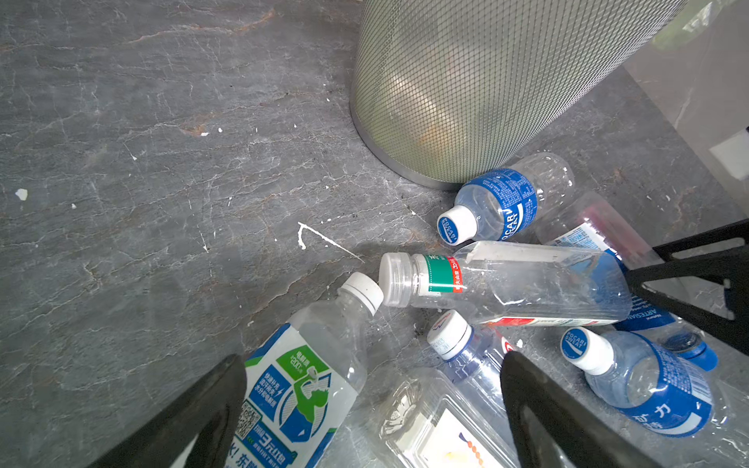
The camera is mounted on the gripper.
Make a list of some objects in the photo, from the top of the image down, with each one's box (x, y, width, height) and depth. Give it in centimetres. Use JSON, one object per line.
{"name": "metal mesh trash bin", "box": [350, 0, 335, 189], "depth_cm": 20.5}
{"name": "plastic bottle", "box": [438, 152, 136, 93], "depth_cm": 23.3}
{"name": "clear plastic container", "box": [534, 191, 129, 78], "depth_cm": 26.1}
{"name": "plastic bottle", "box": [534, 192, 184, 179], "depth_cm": 25.5}
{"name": "plastic bottle", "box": [379, 241, 252, 85], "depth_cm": 20.0}
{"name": "plastic bottle", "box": [227, 272, 155, 196], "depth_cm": 13.7}
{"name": "plastic bottle", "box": [427, 310, 86, 131], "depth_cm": 18.5}
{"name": "clear plastic container", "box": [373, 368, 146, 100], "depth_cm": 14.8}

